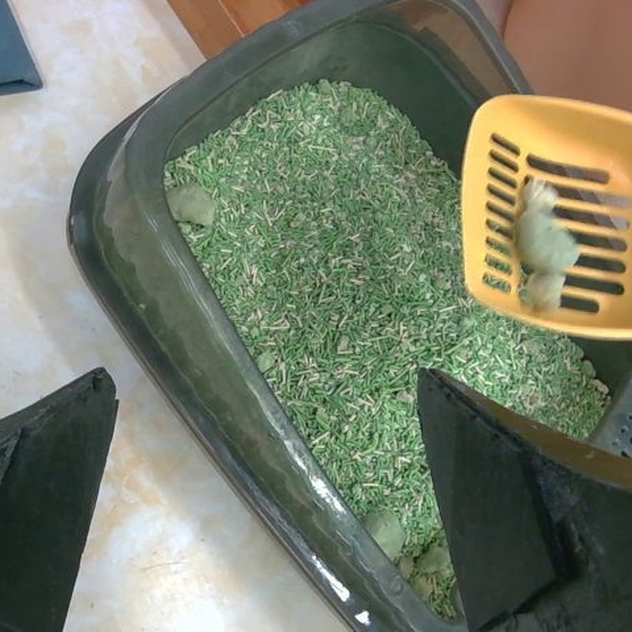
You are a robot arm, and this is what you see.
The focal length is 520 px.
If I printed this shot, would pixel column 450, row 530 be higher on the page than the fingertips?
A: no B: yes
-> A
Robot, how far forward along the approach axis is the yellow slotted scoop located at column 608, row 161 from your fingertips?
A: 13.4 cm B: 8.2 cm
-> A
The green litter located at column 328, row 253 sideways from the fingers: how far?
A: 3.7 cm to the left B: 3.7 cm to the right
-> B
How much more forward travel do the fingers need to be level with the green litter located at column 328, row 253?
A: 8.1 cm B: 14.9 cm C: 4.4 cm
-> B
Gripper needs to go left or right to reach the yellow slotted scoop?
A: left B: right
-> B
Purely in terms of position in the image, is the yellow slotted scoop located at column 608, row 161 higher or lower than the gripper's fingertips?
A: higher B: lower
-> A
